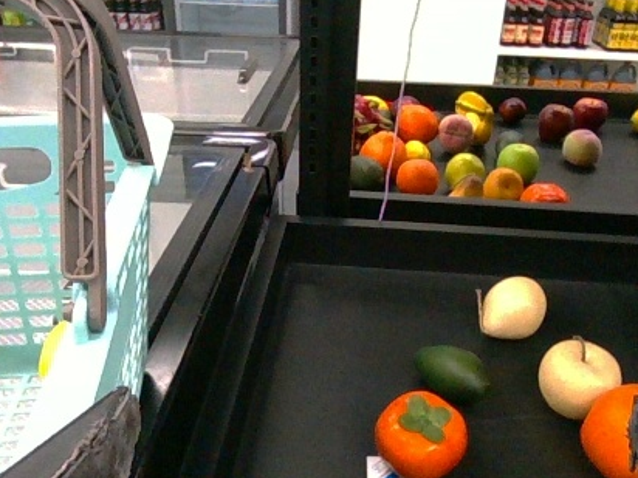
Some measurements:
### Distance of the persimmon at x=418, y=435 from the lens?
approximately 56.3 cm

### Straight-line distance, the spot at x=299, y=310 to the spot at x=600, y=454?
approximately 41.4 cm

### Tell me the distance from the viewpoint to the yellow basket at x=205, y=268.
No yellow basket in view, so I can't say.

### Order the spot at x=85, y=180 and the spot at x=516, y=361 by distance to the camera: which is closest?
the spot at x=85, y=180

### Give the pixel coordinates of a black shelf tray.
x=299, y=402

